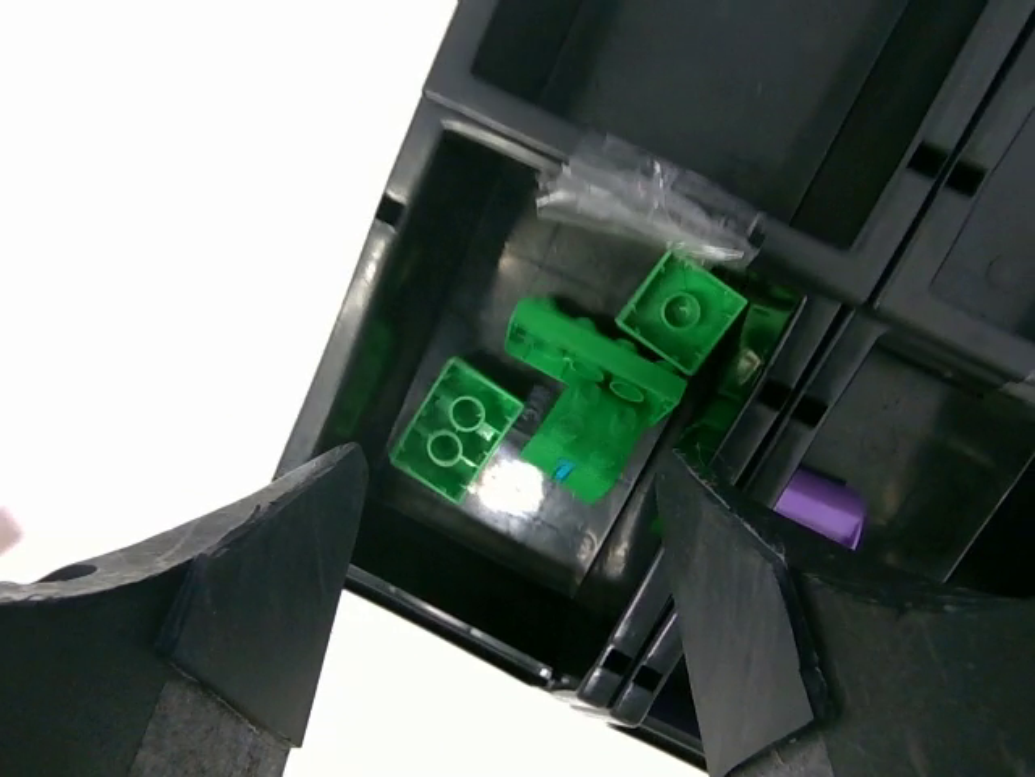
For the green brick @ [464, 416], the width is 30 millimetres.
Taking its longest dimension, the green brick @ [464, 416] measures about 44 millimetres.
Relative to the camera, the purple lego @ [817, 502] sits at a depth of 220 millimetres.
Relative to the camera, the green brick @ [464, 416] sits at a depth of 232 millimetres.
